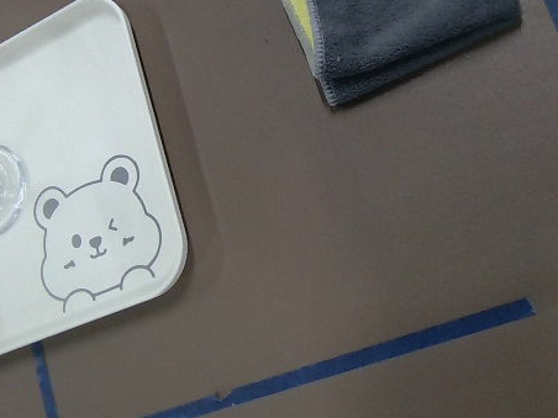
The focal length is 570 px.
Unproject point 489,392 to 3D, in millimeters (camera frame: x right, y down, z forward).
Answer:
(112, 98, 301)

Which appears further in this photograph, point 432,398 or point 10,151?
point 10,151

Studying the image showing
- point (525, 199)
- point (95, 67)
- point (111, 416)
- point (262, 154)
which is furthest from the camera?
point (95, 67)

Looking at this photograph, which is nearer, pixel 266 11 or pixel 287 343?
pixel 287 343

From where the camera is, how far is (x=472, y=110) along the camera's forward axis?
0.315m

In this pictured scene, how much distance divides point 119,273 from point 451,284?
22.0 centimetres

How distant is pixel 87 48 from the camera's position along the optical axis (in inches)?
16.77

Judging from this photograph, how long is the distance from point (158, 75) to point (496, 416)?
0.990 feet

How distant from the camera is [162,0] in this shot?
1.331 feet

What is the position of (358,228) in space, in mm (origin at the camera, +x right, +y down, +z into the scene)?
(47, 12, 337)

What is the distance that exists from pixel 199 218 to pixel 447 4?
0.202 meters

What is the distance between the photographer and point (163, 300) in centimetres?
38.5

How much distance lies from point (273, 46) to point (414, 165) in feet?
0.403

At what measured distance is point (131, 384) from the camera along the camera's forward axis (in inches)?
15.31

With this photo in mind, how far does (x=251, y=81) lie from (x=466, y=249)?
17.3 cm

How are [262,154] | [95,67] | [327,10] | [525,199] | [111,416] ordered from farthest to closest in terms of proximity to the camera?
1. [95,67]
2. [111,416]
3. [262,154]
4. [327,10]
5. [525,199]

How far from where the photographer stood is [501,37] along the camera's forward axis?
0.312 metres

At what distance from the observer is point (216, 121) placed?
38.0 cm

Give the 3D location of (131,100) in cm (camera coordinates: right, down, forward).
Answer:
(-10.3, -7.7, 40.6)

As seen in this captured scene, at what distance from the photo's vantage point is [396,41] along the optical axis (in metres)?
0.317

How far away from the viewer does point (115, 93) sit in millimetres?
412

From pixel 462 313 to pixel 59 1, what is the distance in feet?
1.212

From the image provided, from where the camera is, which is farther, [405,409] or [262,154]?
[262,154]
